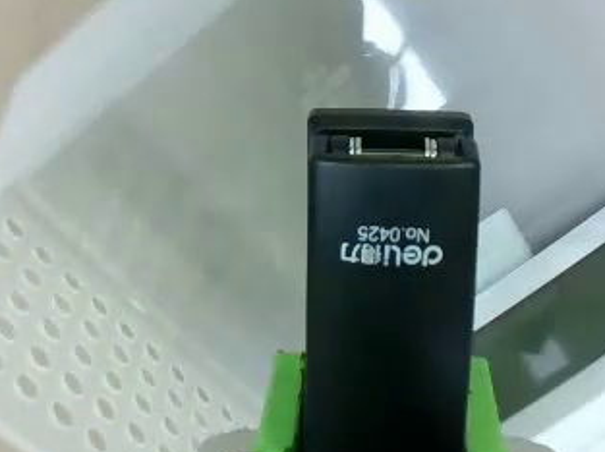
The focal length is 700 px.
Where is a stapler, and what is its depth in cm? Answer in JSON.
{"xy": [389, 342], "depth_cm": 10.8}
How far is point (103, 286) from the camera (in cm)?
21.9
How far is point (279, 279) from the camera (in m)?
0.230
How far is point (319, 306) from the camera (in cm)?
10.7
